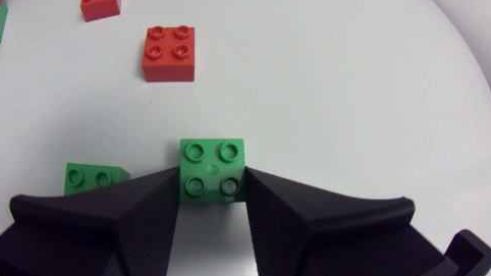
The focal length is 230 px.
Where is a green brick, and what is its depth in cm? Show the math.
Position in the image: (212, 159)
Edge pixels: (212, 139), (212, 202)
Apparent size = 202 - 139 = 63 px
True size ≈ 3.0 cm
Distance = focal length * true size / apparent size = 230 * 3.0 / 63 = 11.0 cm
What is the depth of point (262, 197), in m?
0.077
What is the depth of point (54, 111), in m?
0.129
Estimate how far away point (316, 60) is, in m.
0.167
